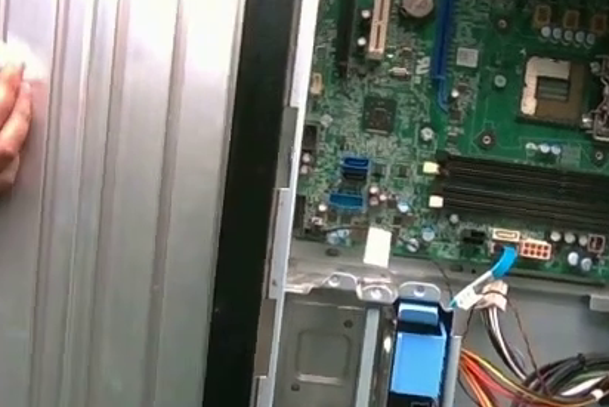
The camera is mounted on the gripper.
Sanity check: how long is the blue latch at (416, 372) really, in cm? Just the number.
4.1

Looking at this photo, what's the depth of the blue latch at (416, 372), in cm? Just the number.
25.4

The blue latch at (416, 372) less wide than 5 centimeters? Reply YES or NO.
YES

